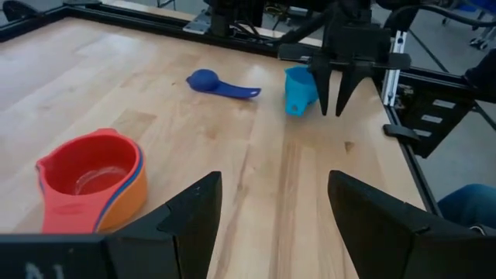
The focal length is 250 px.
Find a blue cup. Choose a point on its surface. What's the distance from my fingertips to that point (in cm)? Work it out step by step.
Where the fingertips would meet: at (273, 185), depth ≈ 11.0 cm
Blue cup: at (302, 95), depth ≈ 38.6 cm
Forward = object depth - fingertip depth = 38.6 - 11.0 = 27.6 cm
Right of the fingertips ≈ 7.1 cm
Down from the fingertips ≈ -9.0 cm
Straight-line distance = sqrt(forward^2 + right^2 + down^2) = sqrt(27.6^2 + 7.1^2 + (-9.0)^2) = 29.9 cm
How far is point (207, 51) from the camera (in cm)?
54.5
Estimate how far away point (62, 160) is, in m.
0.226
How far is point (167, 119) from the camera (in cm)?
36.1
